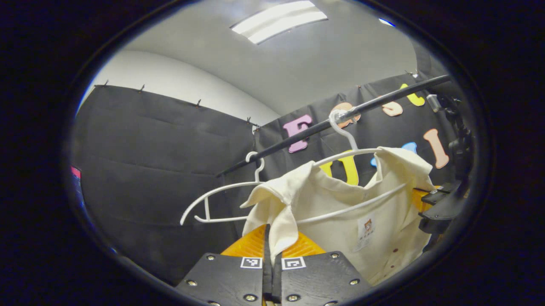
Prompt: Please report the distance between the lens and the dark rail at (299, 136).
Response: Somewhere near 30 cm.

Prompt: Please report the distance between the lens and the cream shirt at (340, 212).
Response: Somewhere near 16 cm.

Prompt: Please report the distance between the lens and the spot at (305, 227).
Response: Somewhere near 16 cm.

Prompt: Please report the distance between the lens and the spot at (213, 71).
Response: Somewhere near 153 cm.

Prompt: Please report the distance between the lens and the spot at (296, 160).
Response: Somewhere near 107 cm.

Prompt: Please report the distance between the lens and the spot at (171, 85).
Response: Somewhere near 94 cm.

